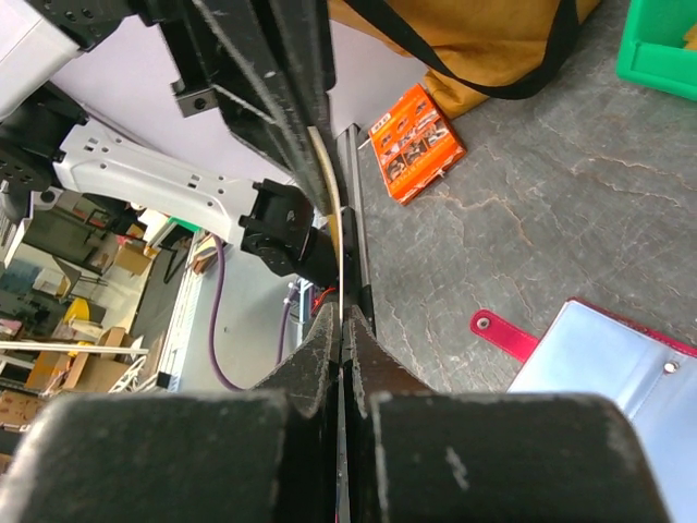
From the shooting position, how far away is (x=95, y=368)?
11.621ft

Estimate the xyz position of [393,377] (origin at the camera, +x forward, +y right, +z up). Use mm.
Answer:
(84, 9, -22)

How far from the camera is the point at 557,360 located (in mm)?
295

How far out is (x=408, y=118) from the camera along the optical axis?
0.571 metres

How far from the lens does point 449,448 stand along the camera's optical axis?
0.103ft

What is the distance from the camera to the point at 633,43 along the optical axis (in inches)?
12.87

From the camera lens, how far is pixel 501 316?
359 millimetres

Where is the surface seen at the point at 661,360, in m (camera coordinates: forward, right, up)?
(0.256, 0.191, -0.059)

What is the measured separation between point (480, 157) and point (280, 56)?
362 mm

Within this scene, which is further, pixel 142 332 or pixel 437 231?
pixel 142 332

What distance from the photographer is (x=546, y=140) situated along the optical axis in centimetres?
41.1

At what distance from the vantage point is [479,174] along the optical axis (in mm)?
457

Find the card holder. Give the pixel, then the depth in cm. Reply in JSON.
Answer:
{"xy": [615, 361], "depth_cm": 27.1}

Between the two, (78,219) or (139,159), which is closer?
(139,159)

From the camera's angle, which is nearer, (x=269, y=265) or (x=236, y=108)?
(x=236, y=108)

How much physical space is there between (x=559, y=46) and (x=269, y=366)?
1.643ft

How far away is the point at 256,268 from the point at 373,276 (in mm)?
316

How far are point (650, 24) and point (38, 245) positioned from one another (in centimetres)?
519.4
